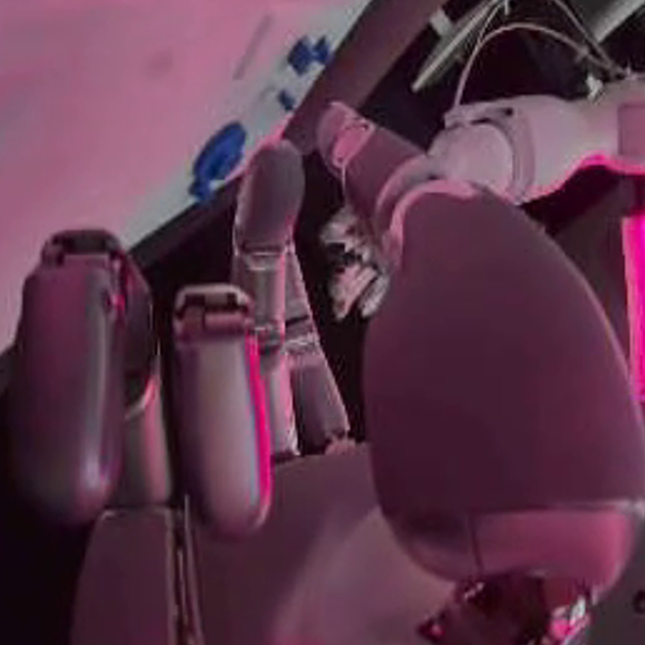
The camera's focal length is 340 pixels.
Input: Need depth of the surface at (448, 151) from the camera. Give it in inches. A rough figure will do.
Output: 13 in
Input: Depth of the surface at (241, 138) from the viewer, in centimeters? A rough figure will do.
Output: 30 cm
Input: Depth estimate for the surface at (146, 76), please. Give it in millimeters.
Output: 149 mm
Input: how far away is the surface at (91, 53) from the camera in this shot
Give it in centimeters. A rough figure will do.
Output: 11 cm
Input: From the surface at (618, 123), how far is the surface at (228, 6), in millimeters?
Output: 531 mm
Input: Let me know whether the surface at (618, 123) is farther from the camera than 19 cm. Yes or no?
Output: yes
